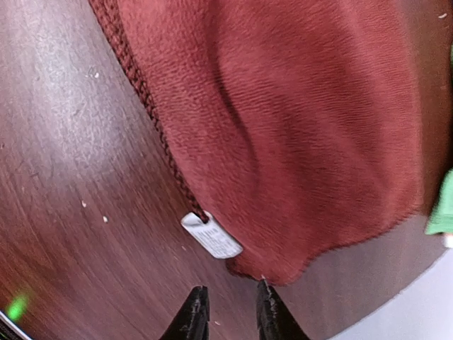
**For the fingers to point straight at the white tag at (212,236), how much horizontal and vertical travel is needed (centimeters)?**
1.0 cm to the left and 1.5 cm up

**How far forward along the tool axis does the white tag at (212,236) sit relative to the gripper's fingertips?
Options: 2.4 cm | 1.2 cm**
2.4 cm

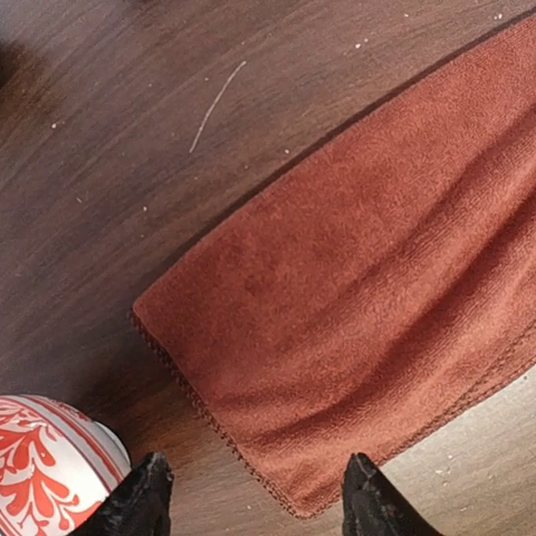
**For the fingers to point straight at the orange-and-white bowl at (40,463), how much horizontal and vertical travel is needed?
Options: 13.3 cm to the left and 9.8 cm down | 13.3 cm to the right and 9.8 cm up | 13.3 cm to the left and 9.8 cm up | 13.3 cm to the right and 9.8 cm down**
13.3 cm to the left and 9.8 cm down

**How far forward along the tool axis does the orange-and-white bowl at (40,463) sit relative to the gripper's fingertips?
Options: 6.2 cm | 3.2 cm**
6.2 cm

